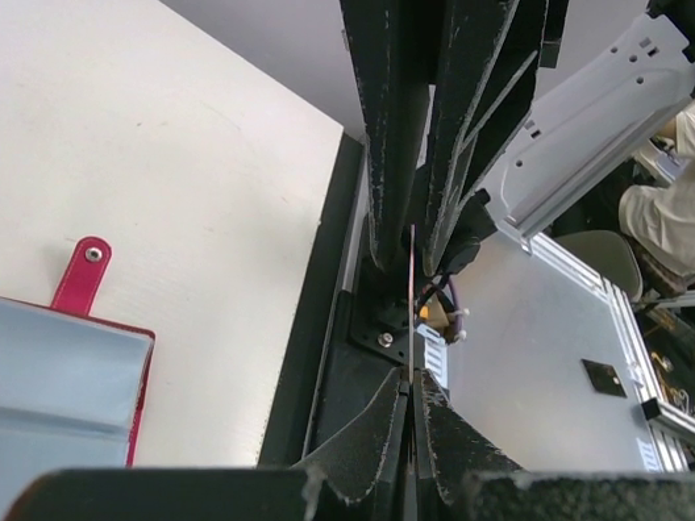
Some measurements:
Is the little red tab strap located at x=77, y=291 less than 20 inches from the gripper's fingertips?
Yes

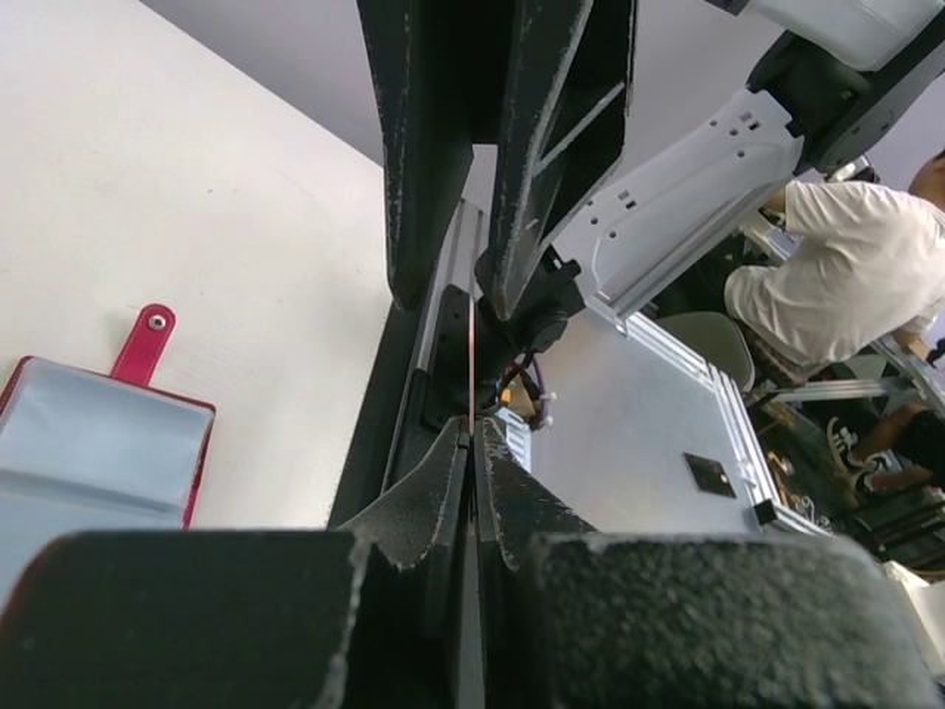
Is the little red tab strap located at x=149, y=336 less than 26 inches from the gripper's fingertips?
Yes

